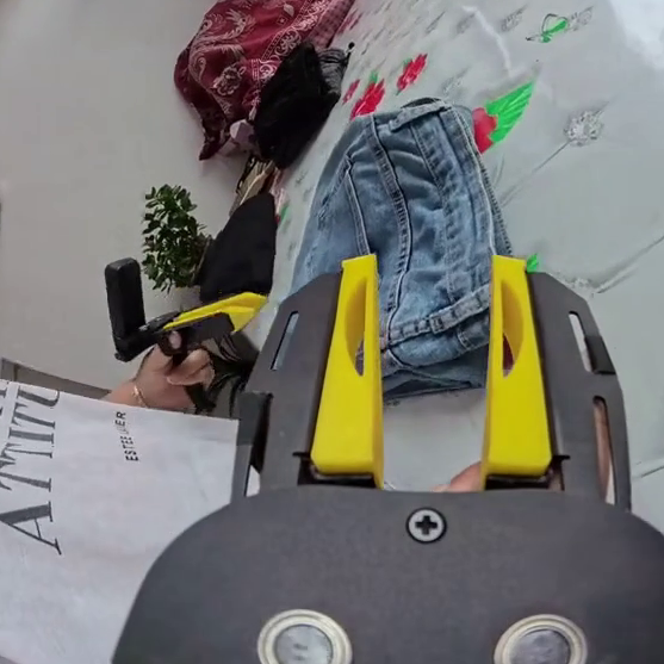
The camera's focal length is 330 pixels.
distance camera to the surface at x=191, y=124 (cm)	158.5
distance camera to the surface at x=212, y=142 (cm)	158.6
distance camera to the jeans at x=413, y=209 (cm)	28.9
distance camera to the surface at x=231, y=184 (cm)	171.2
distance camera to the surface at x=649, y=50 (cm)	11.3
